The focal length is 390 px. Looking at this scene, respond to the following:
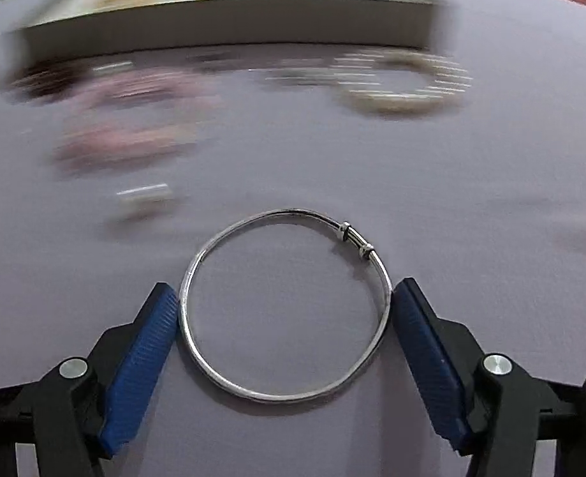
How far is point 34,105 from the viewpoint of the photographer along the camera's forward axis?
205 mm

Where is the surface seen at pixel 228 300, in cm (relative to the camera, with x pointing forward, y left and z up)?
(12.9, 2.1, -2.1)

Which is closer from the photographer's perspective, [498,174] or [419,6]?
[498,174]

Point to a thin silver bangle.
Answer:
(283,306)

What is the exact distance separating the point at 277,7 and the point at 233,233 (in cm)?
15.8

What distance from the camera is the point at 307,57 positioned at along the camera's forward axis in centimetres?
22.8

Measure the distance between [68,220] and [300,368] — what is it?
0.369 feet

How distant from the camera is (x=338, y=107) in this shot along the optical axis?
0.194 metres

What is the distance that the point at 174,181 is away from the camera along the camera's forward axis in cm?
16.2

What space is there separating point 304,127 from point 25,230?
0.458 ft

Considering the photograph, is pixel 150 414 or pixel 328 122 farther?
pixel 328 122

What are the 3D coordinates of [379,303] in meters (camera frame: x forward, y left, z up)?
(0.128, -0.029, -0.022)

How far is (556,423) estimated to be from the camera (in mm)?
61

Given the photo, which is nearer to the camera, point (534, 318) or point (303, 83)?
point (534, 318)

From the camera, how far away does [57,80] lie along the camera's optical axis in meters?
0.218

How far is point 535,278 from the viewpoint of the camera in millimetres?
131

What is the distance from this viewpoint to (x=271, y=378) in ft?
0.371

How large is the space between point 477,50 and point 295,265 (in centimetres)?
22.7
